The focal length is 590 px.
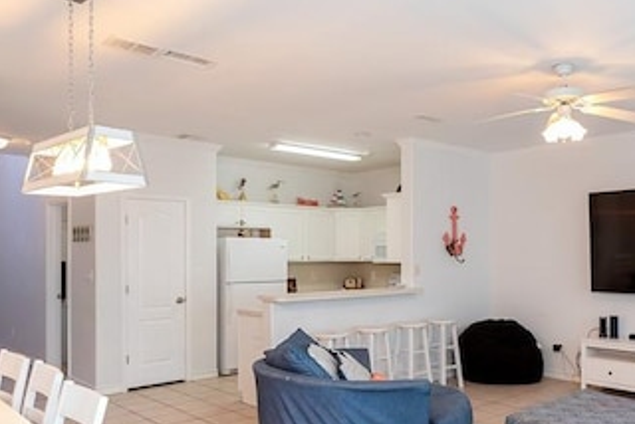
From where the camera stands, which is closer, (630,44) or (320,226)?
(630,44)

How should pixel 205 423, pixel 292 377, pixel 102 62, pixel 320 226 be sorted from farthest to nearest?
pixel 320 226
pixel 205 423
pixel 102 62
pixel 292 377

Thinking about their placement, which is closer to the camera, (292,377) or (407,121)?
(292,377)

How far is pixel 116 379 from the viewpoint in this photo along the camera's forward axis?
612 cm

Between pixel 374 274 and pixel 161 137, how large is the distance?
11.2ft

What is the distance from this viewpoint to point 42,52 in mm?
3919

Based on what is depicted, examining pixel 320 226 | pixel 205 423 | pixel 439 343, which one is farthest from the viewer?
pixel 320 226

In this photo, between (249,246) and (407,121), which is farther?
(249,246)

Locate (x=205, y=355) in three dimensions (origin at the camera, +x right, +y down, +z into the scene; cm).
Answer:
(-117, 158, 663)

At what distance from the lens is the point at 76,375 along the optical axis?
655 centimetres

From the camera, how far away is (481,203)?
264 inches

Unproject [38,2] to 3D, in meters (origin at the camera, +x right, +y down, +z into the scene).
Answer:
(-1.27, -0.97, 3.18)

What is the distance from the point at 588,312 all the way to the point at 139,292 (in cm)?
456

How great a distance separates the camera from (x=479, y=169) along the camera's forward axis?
669 centimetres

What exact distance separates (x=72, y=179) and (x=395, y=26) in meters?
1.71

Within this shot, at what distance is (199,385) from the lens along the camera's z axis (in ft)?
20.6

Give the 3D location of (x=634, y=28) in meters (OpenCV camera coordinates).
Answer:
(1.68, -0.98, 2.99)

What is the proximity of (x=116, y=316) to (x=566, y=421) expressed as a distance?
4.55 metres

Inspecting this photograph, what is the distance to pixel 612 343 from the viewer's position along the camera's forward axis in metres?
5.10

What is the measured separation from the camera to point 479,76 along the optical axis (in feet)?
12.8

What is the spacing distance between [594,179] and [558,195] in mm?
435

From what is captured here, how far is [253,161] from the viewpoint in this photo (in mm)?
7798

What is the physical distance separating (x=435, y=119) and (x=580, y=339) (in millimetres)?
2757
